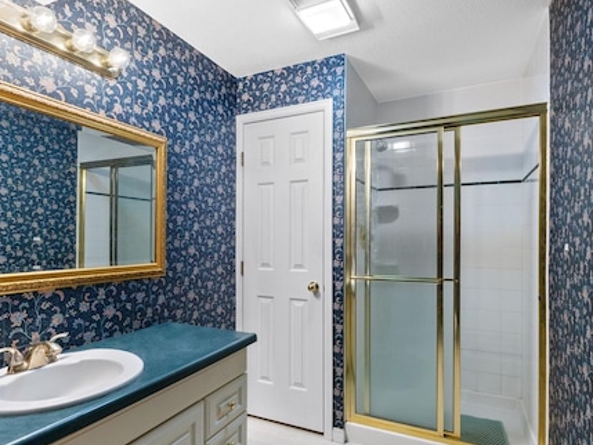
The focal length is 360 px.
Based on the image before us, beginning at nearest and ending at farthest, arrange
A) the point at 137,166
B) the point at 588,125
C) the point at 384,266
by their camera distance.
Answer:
the point at 588,125 → the point at 137,166 → the point at 384,266

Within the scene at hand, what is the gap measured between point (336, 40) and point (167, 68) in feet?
3.30

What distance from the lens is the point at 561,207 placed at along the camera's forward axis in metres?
1.58

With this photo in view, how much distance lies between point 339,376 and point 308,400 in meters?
0.27

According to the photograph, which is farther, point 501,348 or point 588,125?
point 501,348

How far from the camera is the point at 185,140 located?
86.8 inches

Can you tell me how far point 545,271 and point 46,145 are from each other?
240 centimetres

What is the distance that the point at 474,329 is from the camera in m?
2.72

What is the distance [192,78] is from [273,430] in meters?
2.35

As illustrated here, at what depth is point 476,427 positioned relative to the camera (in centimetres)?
226

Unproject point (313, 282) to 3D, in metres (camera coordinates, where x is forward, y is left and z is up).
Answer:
(2.37, -0.11, -0.40)

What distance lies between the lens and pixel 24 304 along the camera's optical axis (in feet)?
4.53

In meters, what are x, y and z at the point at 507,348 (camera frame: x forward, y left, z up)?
(2.61, -1.55, -0.93)

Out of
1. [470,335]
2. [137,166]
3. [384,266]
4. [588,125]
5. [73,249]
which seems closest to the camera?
[588,125]

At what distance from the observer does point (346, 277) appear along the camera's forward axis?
2.30 meters

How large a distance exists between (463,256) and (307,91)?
1716 mm

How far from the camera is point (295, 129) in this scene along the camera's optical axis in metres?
2.46

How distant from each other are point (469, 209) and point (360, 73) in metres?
1.31

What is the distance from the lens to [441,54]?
2.33 metres

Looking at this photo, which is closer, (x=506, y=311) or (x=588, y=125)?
(x=588, y=125)

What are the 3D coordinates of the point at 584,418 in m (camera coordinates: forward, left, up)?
(1.27, -1.03, -0.70)

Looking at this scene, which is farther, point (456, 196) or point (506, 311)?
point (506, 311)

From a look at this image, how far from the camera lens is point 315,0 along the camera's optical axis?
5.83ft
